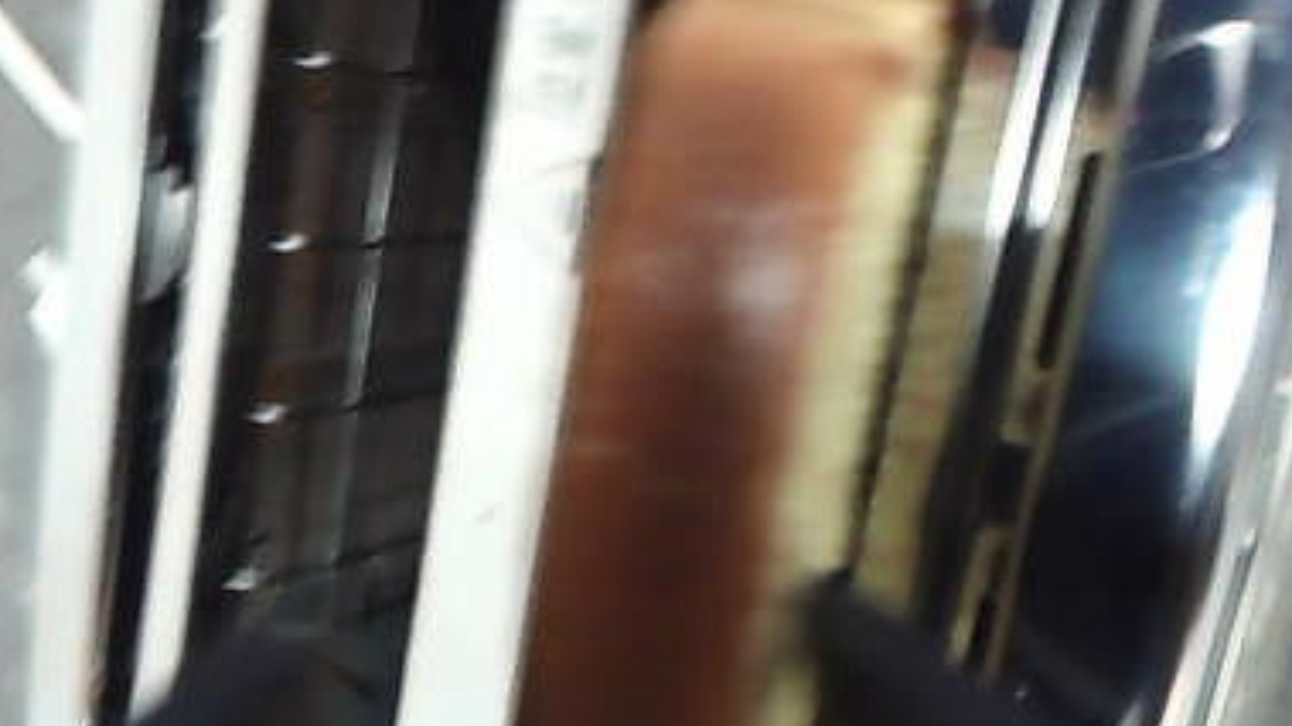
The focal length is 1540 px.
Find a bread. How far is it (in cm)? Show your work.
Pixel: (765, 209)
Opposite edges: (546, 509), (859, 557)
Size in the image = √((859 − 546)² + (557 − 509)²) = 317 px
True size ≈ 2.8 cm
Distance = focal length × true size ÷ size in the image = 1540 × 2.8 ÷ 317 = 13.6 cm
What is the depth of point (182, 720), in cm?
10.3
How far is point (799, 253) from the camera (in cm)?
12.8
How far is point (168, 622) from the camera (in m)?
0.217
